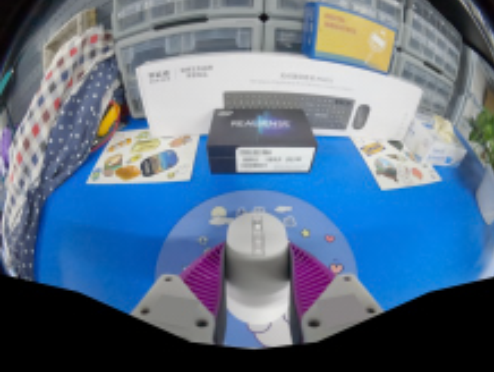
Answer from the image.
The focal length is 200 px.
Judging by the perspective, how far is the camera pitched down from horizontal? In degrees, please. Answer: 51
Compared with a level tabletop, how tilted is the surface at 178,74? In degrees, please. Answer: 88
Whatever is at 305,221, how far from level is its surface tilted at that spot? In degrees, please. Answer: 1
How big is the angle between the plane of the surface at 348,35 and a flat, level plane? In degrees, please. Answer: 88
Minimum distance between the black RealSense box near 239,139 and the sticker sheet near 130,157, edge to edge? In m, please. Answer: 0.03
